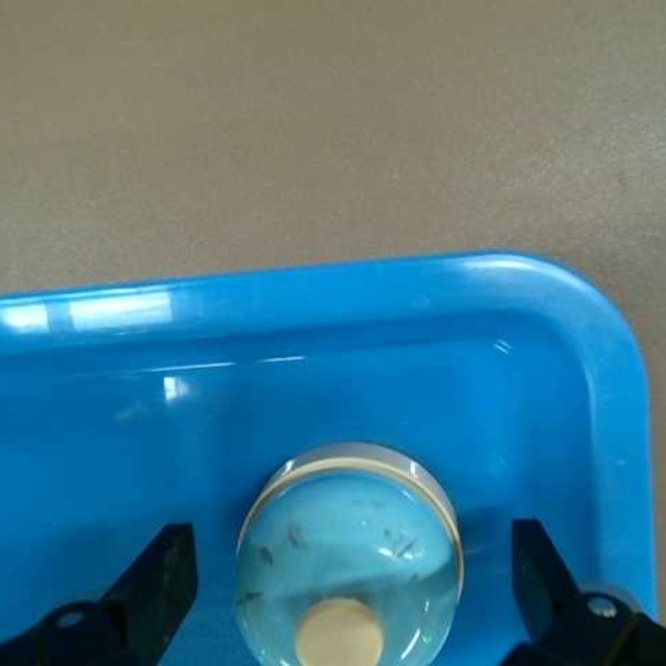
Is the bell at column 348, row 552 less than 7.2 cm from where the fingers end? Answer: Yes.
